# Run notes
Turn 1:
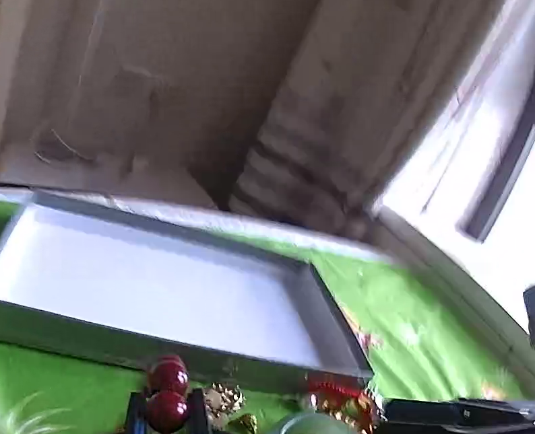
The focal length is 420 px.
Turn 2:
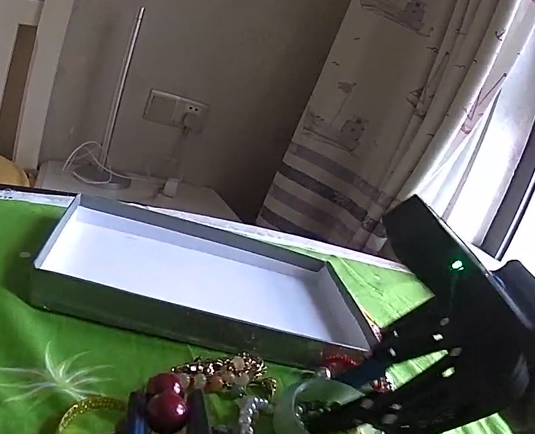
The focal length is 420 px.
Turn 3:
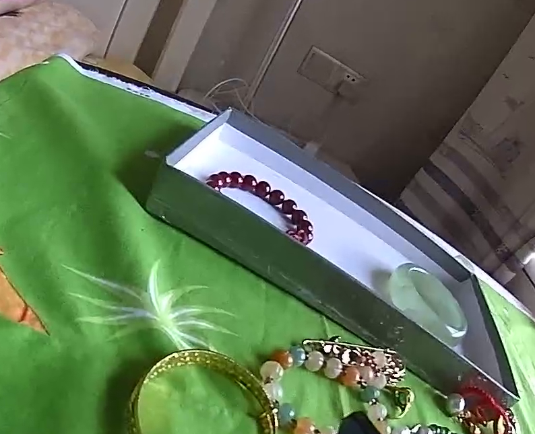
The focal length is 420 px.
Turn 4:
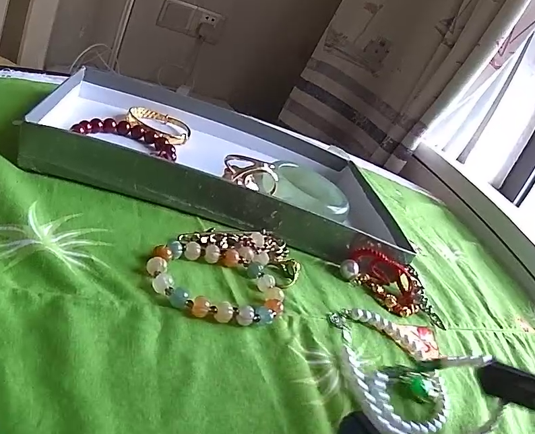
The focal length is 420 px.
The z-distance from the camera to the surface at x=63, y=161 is 23 cm.
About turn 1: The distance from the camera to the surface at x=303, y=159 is 97 cm.
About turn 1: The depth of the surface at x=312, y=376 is 28 cm.
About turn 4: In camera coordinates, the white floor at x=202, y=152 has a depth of 36 cm.
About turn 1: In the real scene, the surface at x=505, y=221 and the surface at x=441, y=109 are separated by 54 cm, point to point.
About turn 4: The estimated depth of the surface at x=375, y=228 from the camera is 37 cm.
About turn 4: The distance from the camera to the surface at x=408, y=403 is 21 cm.
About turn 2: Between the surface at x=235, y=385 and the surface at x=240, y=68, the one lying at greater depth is the surface at x=240, y=68.
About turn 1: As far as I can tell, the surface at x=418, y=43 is 83 cm from the camera.
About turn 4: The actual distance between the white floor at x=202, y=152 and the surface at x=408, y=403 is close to 25 cm.
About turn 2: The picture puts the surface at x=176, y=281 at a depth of 36 cm.
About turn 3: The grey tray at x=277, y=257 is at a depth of 23 cm.
